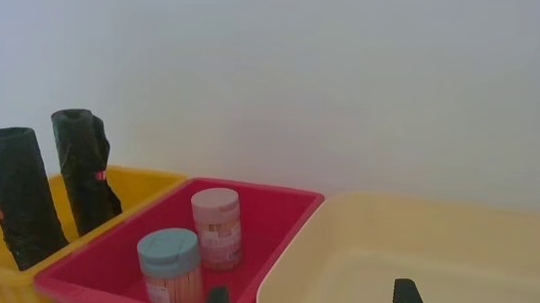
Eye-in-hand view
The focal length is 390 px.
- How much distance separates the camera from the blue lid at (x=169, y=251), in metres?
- Approximately 0.312 metres.
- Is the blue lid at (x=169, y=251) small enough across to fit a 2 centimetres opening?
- no
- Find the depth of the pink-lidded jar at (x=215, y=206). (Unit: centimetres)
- I'd say 39.5 centimetres.
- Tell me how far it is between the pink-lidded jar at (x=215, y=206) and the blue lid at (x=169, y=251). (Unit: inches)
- Around 3.6 inches.
